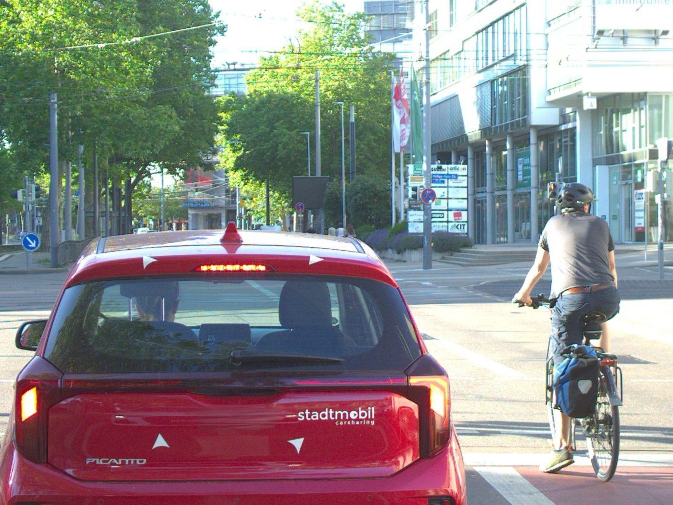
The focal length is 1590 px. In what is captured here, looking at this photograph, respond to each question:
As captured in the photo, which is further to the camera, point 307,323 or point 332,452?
point 307,323

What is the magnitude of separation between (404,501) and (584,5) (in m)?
62.5

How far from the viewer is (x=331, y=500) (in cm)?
510

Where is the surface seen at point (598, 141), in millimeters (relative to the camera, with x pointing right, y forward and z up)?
(12437, 75512, 5219)

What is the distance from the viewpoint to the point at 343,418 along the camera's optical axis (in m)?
5.15

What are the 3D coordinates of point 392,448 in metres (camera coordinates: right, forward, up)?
(0.18, 5.17, -0.63)

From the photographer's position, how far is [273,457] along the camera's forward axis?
509 cm

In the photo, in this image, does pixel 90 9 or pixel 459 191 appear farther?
pixel 459 191

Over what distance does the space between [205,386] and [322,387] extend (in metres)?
0.38

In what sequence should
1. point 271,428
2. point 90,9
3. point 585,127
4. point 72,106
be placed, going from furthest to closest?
point 585,127 > point 72,106 > point 90,9 > point 271,428

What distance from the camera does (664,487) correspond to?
31.4 feet

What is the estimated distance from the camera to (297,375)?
5.15 m

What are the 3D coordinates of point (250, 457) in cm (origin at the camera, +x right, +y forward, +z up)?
(-28, 511, -65)

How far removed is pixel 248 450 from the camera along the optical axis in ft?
16.7

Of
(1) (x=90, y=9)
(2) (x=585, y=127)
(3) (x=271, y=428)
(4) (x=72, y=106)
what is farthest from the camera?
(2) (x=585, y=127)

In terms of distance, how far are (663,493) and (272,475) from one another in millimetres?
4728

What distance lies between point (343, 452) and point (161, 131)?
5950 cm

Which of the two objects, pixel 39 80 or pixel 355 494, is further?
pixel 39 80

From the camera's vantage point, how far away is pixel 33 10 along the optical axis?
65219 millimetres

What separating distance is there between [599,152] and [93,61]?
25831 mm

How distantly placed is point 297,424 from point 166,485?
0.46 meters

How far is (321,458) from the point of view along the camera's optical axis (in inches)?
202

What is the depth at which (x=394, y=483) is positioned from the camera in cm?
517
